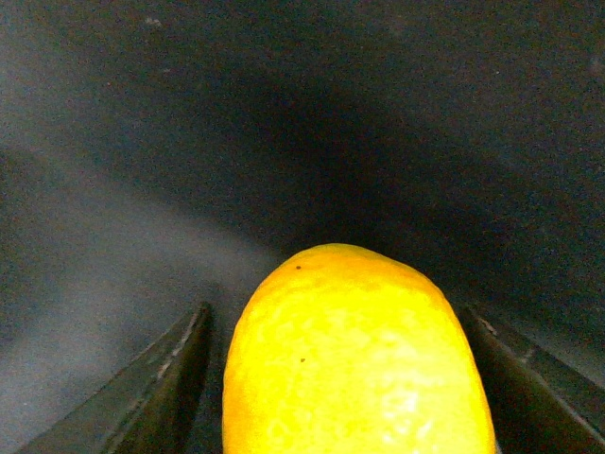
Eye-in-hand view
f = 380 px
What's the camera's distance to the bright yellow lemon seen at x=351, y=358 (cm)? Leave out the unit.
6.6
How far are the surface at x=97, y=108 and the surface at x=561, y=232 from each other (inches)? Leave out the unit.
6.5
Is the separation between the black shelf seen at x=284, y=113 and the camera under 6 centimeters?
no
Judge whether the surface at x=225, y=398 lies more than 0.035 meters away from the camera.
yes
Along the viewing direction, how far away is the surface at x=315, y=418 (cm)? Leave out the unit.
6.3
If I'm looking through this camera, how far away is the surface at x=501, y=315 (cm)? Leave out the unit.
8.2
